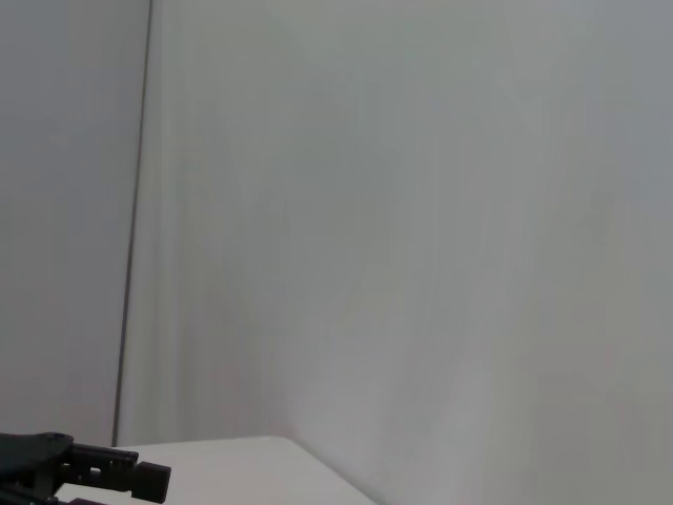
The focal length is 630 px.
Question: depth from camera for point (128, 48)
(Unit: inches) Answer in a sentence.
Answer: The z-distance from the camera to point (128, 48) is 40.2 inches.

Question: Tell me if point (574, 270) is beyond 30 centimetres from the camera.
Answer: yes

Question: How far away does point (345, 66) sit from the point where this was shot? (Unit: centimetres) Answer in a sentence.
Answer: Point (345, 66) has a depth from the camera of 66.9 centimetres.

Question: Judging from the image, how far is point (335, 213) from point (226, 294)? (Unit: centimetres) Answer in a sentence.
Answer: The real-world distance between point (335, 213) and point (226, 294) is approximately 26.0 centimetres.

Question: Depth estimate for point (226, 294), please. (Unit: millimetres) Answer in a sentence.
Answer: The camera sees point (226, 294) at a depth of 881 millimetres.

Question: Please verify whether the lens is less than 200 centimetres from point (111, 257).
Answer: yes

